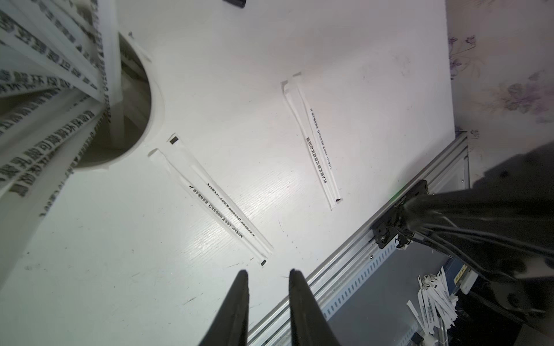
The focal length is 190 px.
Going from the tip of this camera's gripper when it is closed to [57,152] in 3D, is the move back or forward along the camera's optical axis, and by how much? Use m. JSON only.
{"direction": "forward", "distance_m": 0.022}

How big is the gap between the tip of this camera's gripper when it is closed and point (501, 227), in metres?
0.129

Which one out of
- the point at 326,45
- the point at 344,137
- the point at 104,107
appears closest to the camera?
the point at 104,107

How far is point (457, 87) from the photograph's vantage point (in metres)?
0.537

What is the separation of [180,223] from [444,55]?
0.652 m

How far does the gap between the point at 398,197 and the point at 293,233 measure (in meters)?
0.301

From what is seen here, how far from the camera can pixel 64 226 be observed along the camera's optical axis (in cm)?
21.6

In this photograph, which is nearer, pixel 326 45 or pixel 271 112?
pixel 271 112

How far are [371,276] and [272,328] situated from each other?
0.272 meters

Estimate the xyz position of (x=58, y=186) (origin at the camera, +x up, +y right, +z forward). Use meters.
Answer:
(-0.008, -0.116, 0.104)

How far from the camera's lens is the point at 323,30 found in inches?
12.24

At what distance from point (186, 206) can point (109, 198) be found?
84 mm

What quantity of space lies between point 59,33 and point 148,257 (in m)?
0.238

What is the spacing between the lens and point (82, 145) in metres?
0.132

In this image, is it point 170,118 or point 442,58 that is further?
point 442,58

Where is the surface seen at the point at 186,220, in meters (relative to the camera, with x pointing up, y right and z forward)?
(-0.065, -0.122, 0.271)

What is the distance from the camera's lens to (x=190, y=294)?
0.294 m

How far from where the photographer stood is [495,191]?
11.7 cm

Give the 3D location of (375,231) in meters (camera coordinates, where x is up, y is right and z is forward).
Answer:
(-0.133, 0.236, 0.449)

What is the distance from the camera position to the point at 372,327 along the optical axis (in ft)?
1.726

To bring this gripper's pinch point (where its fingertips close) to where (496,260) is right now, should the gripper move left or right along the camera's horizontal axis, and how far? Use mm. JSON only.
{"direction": "right", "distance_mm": 149}

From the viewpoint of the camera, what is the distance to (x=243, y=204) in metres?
0.304

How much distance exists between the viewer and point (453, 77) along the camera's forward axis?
0.533 metres

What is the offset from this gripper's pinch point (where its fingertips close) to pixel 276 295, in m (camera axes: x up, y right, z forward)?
(-0.169, 0.006, 0.270)

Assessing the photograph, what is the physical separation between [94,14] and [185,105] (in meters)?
0.138

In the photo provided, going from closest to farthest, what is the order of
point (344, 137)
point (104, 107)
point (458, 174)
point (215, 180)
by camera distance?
point (104, 107) < point (215, 180) < point (344, 137) < point (458, 174)
